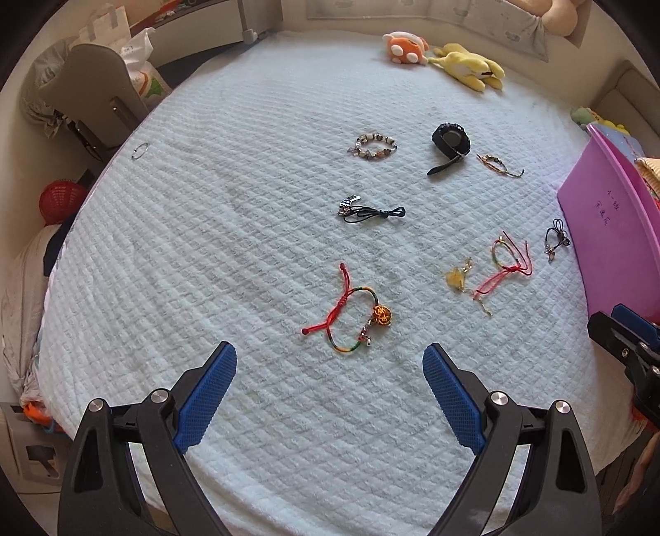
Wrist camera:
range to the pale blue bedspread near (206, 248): 29 centimeters
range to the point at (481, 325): 25 centimeters
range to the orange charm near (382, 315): 25 centimeters
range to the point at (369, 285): 27 centimeters
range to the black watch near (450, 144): 36 centimeters
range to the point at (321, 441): 20 centimeters
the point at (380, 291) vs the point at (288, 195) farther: the point at (288, 195)
